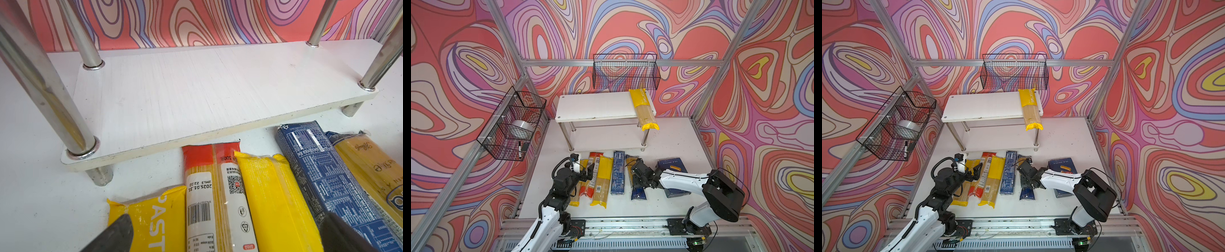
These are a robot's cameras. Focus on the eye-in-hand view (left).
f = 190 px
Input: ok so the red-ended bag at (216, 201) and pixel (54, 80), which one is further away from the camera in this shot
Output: red-ended bag at (216, 201)
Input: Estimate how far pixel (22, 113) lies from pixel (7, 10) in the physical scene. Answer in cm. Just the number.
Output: 28.2
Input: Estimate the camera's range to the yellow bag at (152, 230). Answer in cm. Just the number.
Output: 20.9
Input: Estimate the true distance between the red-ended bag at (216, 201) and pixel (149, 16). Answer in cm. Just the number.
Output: 46.0
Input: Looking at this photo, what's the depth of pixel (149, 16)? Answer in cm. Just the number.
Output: 49.6
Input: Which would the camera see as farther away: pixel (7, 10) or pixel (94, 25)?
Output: pixel (94, 25)
